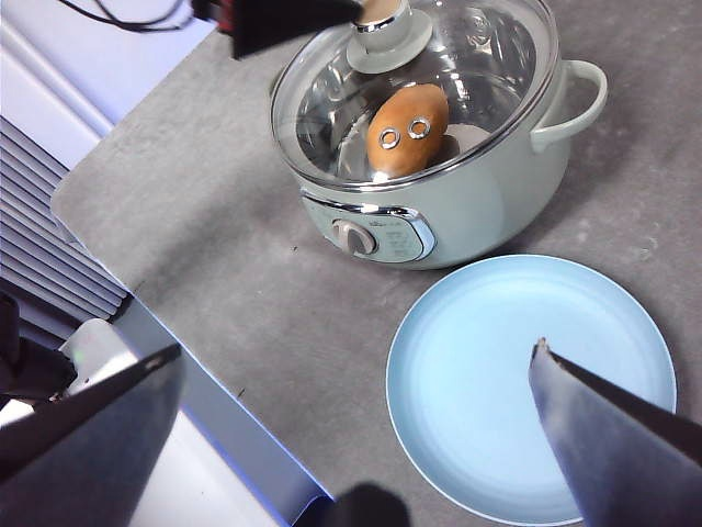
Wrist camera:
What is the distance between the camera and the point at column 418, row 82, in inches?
Roughly 19.6 inches
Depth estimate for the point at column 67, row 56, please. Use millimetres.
Roughly 1291 millimetres
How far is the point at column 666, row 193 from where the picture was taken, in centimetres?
Roughly 41.5 centimetres
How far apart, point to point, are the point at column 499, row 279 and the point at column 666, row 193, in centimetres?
Roughly 15.6 centimetres
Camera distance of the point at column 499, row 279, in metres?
Roughly 0.418 metres
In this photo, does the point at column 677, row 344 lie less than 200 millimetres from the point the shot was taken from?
No
